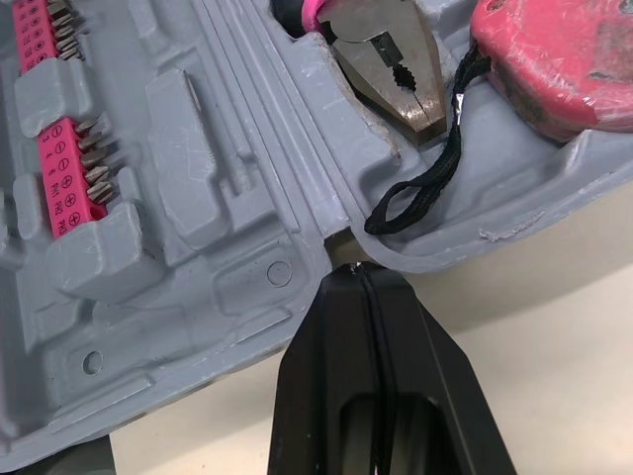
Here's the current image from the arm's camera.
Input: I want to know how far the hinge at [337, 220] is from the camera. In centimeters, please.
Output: 10.3 centimeters
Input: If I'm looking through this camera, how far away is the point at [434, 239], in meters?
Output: 0.097 meters
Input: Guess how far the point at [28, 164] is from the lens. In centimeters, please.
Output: 14.8 centimeters
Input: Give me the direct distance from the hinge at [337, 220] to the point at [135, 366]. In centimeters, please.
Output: 7.7 centimeters
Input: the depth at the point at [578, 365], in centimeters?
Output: 9.2 centimeters
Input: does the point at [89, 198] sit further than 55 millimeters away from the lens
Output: Yep
